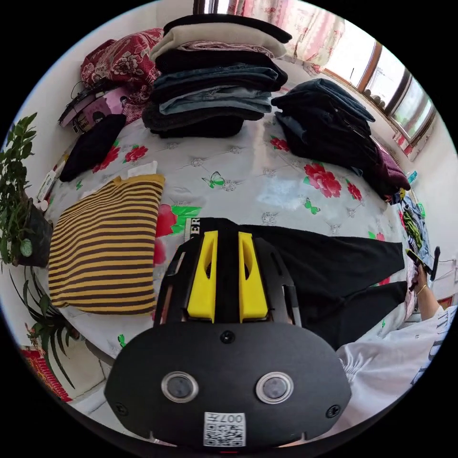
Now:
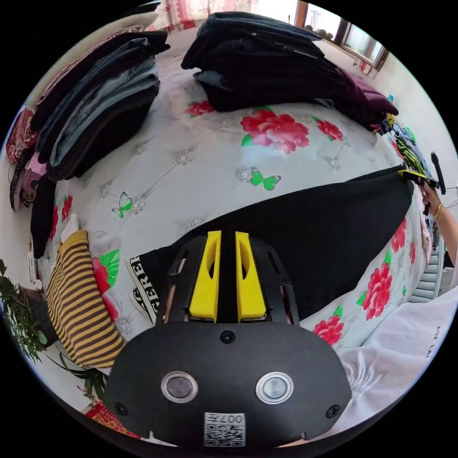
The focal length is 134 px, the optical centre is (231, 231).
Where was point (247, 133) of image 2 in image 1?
[307, 176]
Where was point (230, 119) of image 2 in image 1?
[298, 162]
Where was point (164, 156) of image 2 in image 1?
[254, 165]
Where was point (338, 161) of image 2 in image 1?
[354, 212]
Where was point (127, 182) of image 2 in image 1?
[222, 166]
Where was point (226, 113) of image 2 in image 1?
[297, 157]
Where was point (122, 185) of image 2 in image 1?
[216, 166]
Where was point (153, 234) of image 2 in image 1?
[238, 209]
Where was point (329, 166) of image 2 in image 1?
[348, 214]
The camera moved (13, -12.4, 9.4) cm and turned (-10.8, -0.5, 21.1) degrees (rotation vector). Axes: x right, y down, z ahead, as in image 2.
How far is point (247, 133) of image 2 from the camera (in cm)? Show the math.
Match in image 1: (307, 176)
Lens distortion: too large to triangulate
Estimated depth ~ 25.3 cm
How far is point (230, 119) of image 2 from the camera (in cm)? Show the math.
Match in image 1: (298, 162)
Lens distortion: too large to triangulate
Estimated depth ~ 26.1 cm
